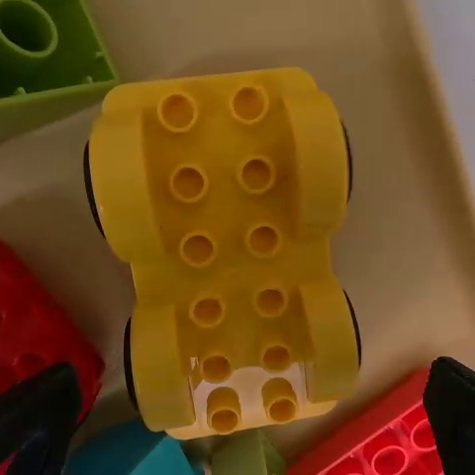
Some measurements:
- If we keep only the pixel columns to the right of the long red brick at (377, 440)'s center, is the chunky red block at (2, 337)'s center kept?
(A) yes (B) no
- B
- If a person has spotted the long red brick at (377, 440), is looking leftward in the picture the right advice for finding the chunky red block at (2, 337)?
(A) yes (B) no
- A
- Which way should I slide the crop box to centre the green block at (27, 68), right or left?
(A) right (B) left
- B
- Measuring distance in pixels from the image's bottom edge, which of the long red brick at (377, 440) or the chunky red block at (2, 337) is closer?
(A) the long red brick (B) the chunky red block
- A
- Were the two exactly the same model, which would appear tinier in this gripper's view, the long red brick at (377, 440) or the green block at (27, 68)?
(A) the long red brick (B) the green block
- A
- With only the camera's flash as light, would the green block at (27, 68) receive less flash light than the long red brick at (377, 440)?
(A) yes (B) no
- B
